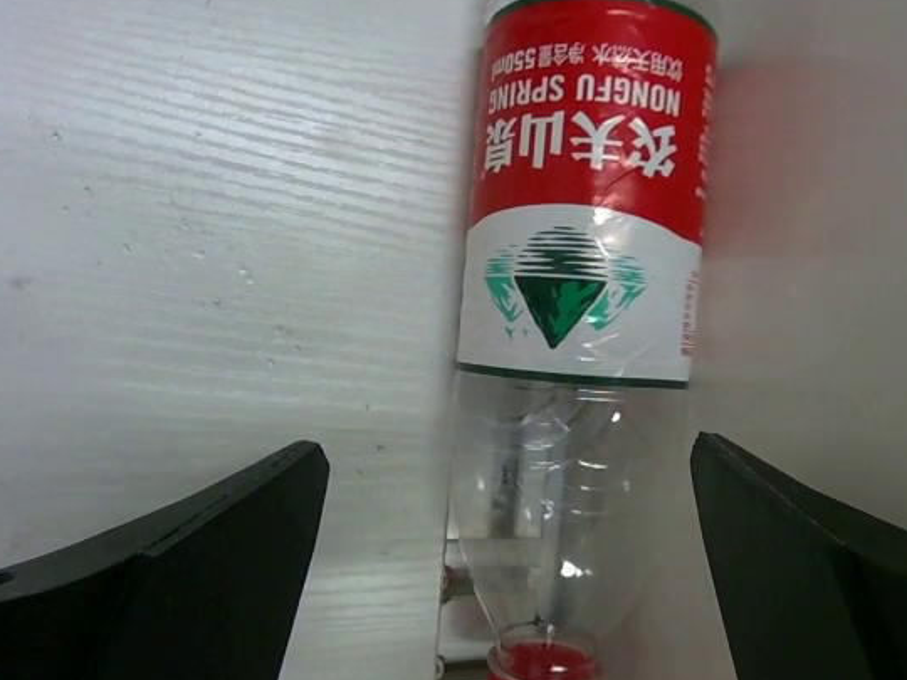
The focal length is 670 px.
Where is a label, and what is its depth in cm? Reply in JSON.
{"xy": [597, 91], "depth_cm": 15.2}
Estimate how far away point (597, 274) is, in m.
0.154
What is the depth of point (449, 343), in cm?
18.6
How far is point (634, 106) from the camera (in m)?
0.153
